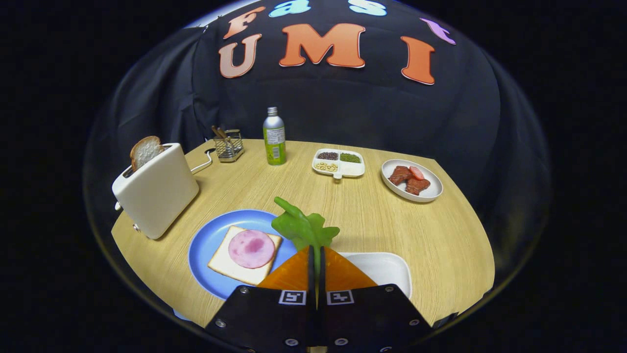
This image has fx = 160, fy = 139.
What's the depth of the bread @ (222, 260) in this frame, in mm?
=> 192
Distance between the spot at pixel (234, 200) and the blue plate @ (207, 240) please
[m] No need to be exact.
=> 0.14
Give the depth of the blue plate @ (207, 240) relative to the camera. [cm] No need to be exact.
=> 22
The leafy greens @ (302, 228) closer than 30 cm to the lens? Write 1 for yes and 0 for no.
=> 1
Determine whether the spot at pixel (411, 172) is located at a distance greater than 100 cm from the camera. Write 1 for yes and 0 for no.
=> 0
